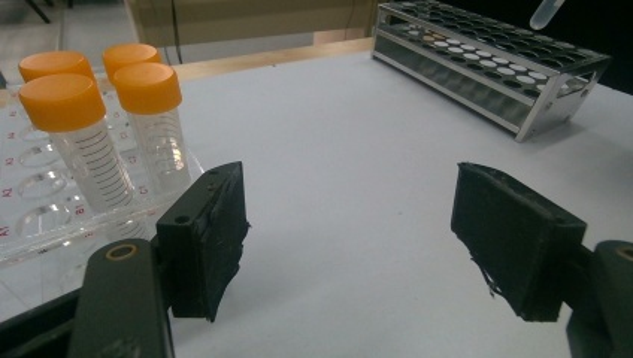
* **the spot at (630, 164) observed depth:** 30.8 cm.
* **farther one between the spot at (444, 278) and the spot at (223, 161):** The spot at (223, 161).
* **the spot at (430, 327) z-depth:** 17.6 cm.
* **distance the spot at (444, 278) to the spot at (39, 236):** 20.3 cm.
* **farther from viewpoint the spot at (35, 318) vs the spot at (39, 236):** The spot at (39, 236).
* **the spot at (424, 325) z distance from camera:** 17.6 cm.
